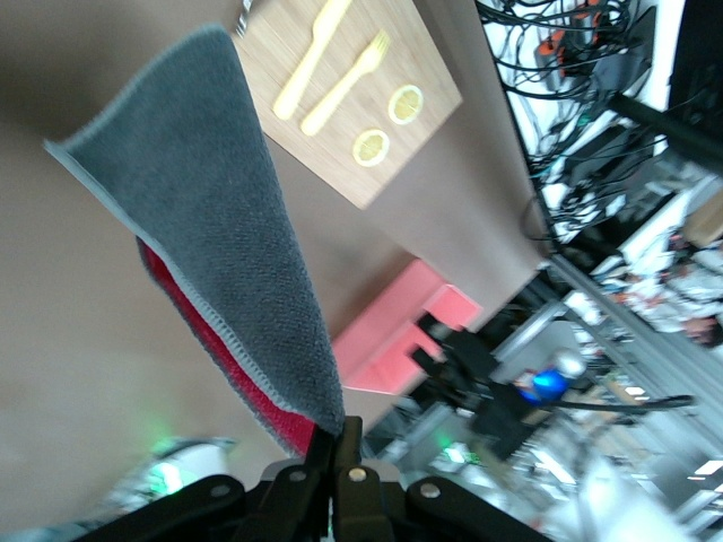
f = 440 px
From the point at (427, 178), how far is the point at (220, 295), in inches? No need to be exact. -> roughly 28 in
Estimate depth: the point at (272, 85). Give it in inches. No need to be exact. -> Close to 20 in.
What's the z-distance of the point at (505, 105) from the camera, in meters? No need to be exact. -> It's 0.80 m away.
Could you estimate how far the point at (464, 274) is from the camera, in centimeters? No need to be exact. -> 118 cm.
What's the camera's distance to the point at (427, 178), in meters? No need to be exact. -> I'd say 0.81 m.
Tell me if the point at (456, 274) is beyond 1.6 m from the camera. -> no
